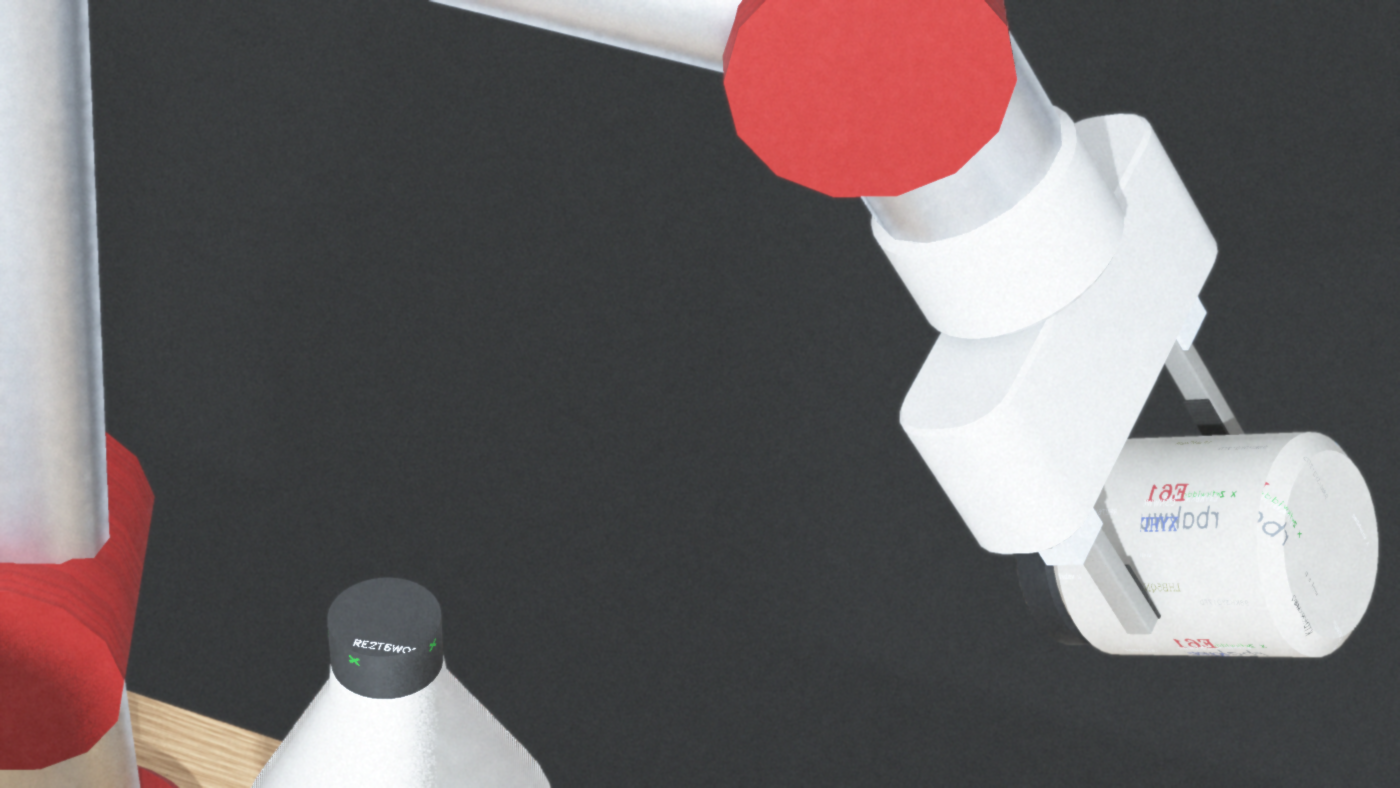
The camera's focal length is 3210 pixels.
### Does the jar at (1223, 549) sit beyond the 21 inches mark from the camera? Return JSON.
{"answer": true}

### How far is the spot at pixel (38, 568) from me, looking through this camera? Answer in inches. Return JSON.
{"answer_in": 39.9}

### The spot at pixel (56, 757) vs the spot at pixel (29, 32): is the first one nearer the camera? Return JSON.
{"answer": false}

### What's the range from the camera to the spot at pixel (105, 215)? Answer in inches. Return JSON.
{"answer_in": 98.6}

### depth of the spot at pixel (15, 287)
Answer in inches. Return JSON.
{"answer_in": 37.1}

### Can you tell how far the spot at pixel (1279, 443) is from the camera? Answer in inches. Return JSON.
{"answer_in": 40.2}

